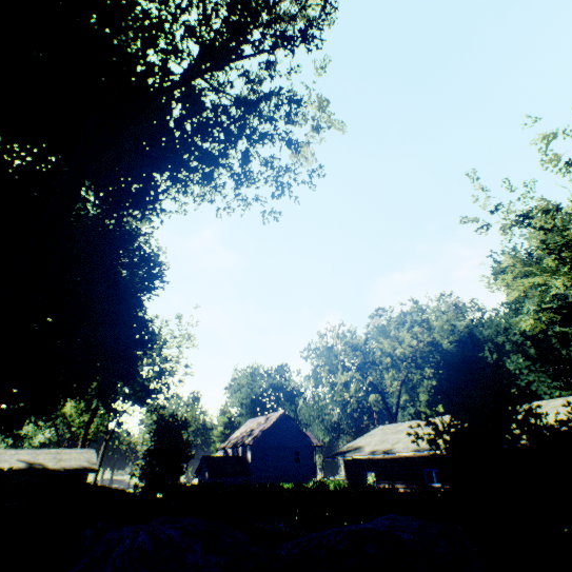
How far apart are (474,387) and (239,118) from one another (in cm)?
1452

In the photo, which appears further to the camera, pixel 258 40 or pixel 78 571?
pixel 258 40

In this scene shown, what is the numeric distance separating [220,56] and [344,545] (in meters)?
11.7

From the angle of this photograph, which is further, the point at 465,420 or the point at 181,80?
the point at 181,80

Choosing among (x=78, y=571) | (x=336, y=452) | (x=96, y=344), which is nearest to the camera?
(x=78, y=571)

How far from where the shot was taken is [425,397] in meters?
63.9

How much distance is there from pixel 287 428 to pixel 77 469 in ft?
87.2

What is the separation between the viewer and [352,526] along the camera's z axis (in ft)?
17.2

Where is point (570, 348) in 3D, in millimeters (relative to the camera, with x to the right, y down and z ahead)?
(39345, 8544, 45346)

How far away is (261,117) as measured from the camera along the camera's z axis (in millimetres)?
17602

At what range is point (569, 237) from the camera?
77.5ft

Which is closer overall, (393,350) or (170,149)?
(170,149)

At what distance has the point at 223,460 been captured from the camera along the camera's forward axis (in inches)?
1805

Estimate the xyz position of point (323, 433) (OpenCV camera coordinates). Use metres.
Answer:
(9.12, 34.82, 81.22)

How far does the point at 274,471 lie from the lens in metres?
47.1

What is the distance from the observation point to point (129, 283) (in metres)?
27.6

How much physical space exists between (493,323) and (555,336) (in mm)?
9409

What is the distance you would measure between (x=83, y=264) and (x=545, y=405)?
29.9 m

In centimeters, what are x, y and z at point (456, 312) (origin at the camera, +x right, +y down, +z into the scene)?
(3433, 521, 6655)

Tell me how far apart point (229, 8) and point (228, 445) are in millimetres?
54407

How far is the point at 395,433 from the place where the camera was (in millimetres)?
24918

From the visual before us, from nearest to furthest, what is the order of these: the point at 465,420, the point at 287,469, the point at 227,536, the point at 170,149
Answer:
1. the point at 227,536
2. the point at 465,420
3. the point at 170,149
4. the point at 287,469

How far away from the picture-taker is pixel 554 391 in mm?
54131
